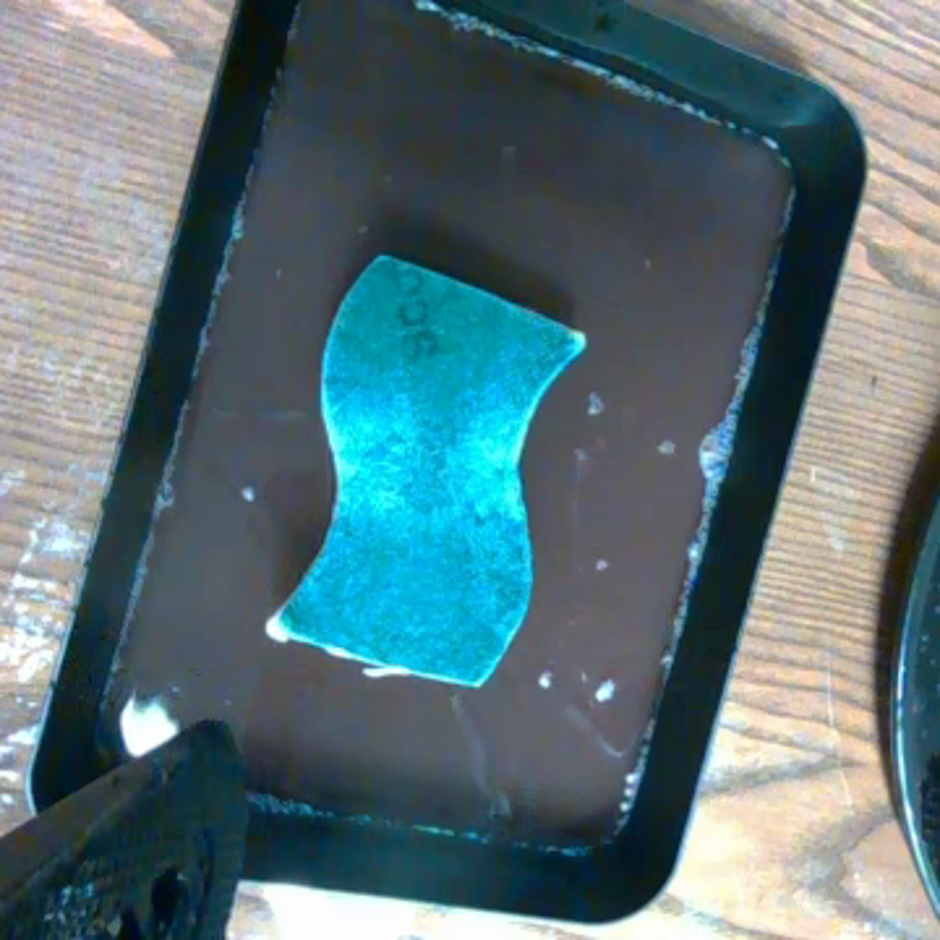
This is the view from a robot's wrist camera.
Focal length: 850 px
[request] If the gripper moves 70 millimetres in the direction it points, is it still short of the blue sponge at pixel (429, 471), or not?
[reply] Yes
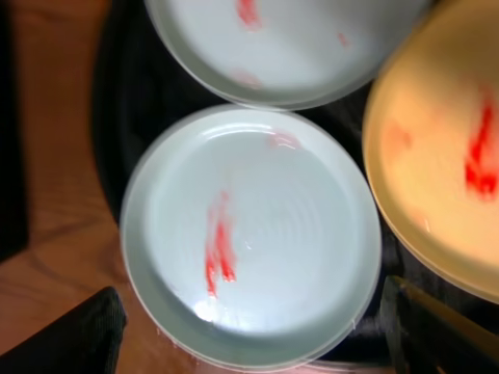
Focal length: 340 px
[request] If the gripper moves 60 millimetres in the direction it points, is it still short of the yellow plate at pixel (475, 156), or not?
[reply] Yes
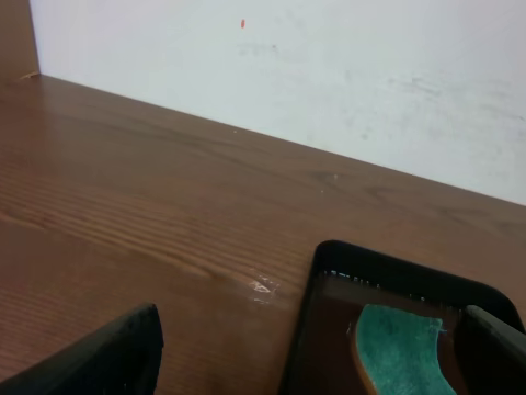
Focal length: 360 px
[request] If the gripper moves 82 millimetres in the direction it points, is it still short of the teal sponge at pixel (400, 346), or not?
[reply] Yes
